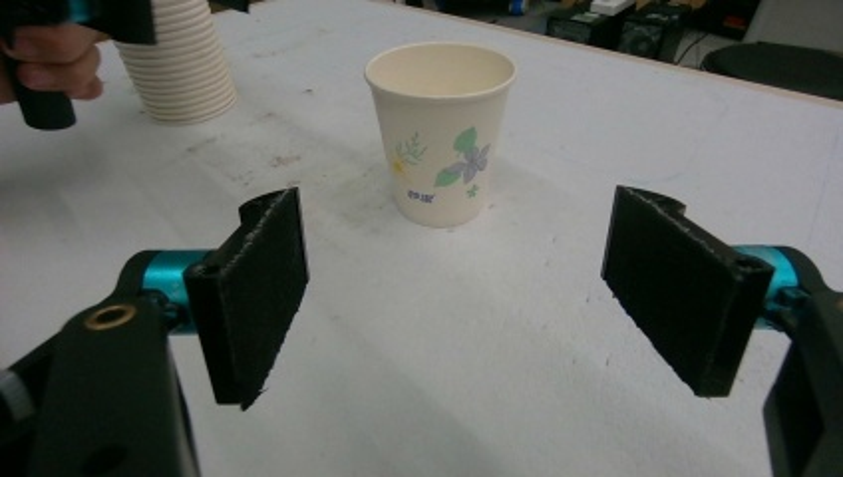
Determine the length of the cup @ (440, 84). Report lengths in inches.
around 3.8 inches

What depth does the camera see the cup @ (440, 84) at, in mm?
It's 241 millimeters away.

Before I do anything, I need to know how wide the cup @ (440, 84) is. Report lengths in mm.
Probably around 59 millimeters.

